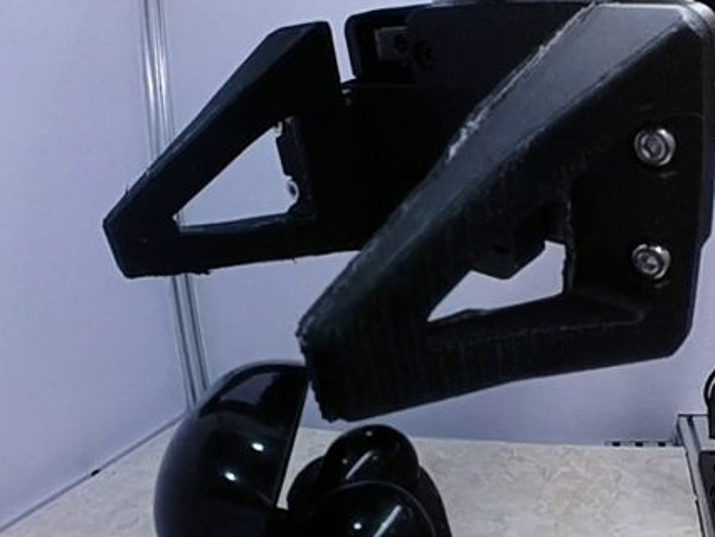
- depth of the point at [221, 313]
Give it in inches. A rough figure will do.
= 36
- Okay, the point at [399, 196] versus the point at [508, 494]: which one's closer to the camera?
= point at [399, 196]
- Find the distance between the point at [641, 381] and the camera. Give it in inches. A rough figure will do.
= 28
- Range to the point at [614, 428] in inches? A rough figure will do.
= 28
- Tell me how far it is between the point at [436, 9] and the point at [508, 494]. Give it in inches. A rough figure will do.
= 22
